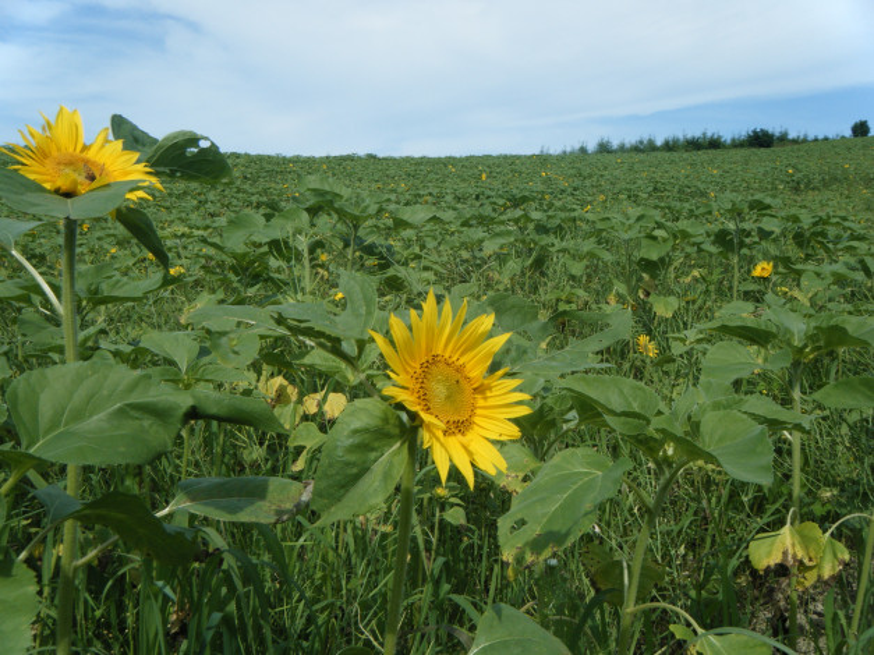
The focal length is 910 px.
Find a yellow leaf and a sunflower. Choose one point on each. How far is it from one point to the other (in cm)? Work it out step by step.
Yellow leaf: pixel (786, 546), depth ≈ 106.6 cm
Sunflower: pixel (453, 386), depth ≈ 76.1 cm
Difference in the image plane ≈ 44.5 cm
Depth difference = 106.6 - 76.1 = 30.5 cm
Straight-line distance = sqrt(difference in the image plane^2 + depth difference^2) = sqrt(44.5^2 + 30.5^2) = 53.9 cm
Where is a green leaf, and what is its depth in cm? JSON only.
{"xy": [95, 414], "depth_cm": 67.2}
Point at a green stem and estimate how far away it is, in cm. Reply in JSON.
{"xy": [795, 495], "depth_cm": 111.9}
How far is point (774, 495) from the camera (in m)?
1.423
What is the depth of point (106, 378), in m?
0.680
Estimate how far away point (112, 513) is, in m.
0.670
